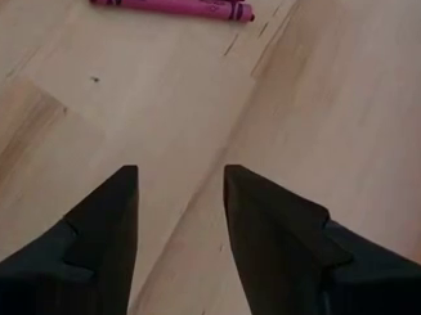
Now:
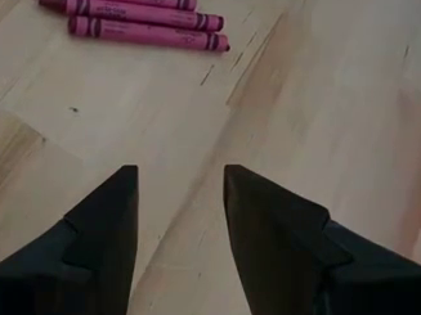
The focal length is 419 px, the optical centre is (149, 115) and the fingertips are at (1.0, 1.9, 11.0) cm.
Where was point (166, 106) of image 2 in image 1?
[188, 77]
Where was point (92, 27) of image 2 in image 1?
out of view
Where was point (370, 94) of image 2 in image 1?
[399, 67]
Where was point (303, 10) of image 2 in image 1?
out of view
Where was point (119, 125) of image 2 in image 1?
[140, 96]
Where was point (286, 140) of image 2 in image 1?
[311, 115]
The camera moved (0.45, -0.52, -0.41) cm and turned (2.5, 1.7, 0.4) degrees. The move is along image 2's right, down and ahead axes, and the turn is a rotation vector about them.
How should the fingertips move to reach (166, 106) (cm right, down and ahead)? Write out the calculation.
Match in image 1: (188, 77)
Lens distortion: small
With the camera's turn undone = (188, 77) rotated by (-2.5, -1.7, -0.4) degrees = (175, 95)
Disparity in y = 95 - 106 = -11 px
Pixels from centre = 95 - 115 = -20 px
Depth = (focal length * move down - pixels from centre * move ahead) / disparity = (419 * (-0.52) - (-20) * (-0.41)) / (-11) = (-217.88 - 8.2) / (-11) = -226.08 / (-11) = 20.6 cm
Right of the camera = (x - centre x) * depth / focal length = (166 - 149) * 20.6 / 419 = 0.8 cm
Down from the camera = (y - centre y) * depth / focal length = (106 - 115) * 20.6 / 419 = -0.4 cm
From the fingertips = (right, down, depth) - fingertips = (0.8, -0.4, 20.6) - (1.0, 1.9, 11.0) = (-0.2, -2.3, 9.6) cm
If I closed now, would that point be between the fingertips? no
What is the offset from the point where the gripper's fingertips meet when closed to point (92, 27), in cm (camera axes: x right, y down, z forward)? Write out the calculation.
Match in image 1: out of view, so can't triangulate
Depth by eye ≈ 19.0 cm
Right of the camera = (x - centre x) * depth / focal length = (92 - 149) * 19.0 / 419 = -2.6 cm
Down from the camera = (y - centre y) * depth / focal length = (27 - 115) * 19.0 / 419 = -4.0 cm
From the fingertips = (right, down, depth) - fingertips = (-2.6, -4.0, 19.0) - (1.0, 1.9, 11.0) = (-3.6, -5.9, 8.0) cm
If I closed now, would that point be between the fingertips? no
